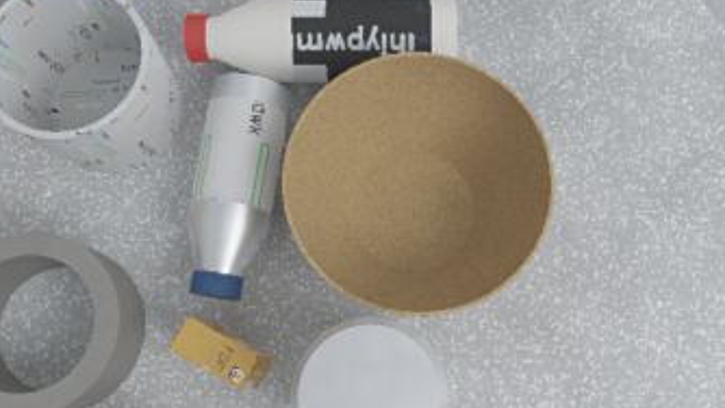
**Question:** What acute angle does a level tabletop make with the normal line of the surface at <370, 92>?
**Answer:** roughly 18°

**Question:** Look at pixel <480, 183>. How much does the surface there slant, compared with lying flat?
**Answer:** roughly 52°

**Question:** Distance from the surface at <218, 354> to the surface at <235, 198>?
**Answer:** roughly 89 mm

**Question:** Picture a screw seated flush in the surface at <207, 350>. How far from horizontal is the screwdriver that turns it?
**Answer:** roughly 90°

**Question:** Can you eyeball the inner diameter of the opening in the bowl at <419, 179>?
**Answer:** roughly 142 mm

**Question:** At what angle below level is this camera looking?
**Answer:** roughly 77°

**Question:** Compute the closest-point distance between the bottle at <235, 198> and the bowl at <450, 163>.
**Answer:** roughly 23 mm

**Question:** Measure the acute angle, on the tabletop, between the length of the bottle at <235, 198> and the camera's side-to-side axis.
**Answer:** roughly 82°

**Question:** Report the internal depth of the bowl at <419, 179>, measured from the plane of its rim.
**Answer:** roughly 74 mm

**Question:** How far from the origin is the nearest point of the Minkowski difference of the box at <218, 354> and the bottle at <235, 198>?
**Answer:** roughly 15 mm

